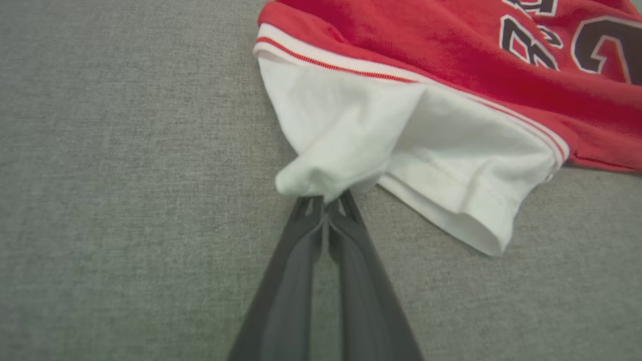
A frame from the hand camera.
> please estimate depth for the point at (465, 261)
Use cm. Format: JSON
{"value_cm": 10.9}
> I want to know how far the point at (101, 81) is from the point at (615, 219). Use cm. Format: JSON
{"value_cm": 25.9}
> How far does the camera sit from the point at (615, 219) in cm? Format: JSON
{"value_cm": 13.0}
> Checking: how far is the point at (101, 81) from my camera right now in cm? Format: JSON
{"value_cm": 12.0}
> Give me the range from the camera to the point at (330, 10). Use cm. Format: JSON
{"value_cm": 14.4}
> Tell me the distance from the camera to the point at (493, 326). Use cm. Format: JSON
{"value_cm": 10.1}
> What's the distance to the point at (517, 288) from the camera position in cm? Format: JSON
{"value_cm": 10.8}
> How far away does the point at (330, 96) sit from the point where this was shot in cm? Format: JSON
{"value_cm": 11.1}
